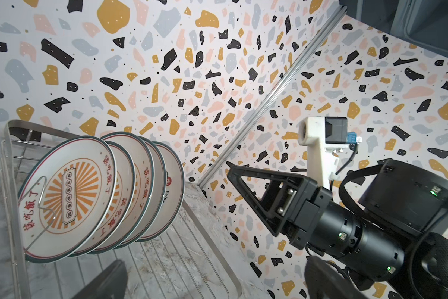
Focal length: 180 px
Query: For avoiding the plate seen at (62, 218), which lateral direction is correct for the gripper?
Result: Right
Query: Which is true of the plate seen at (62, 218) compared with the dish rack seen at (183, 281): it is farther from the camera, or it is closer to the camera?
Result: Closer
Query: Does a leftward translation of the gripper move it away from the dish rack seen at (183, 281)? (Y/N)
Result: N
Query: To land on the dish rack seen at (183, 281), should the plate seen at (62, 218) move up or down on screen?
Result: Down
